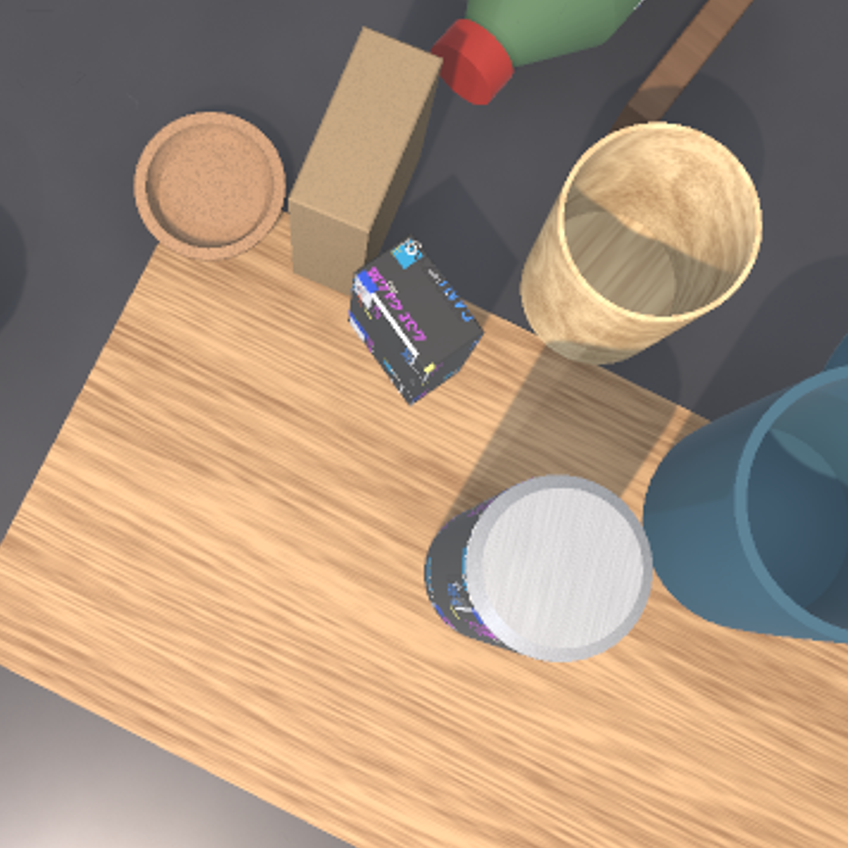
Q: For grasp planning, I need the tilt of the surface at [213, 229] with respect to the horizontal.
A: 0 degrees
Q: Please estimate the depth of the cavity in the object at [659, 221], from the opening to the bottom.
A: 8 centimetres
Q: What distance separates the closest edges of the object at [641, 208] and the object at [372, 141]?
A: 5 centimetres
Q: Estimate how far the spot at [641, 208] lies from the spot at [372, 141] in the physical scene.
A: 13 centimetres
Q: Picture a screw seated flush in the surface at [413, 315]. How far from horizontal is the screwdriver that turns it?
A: 90 degrees
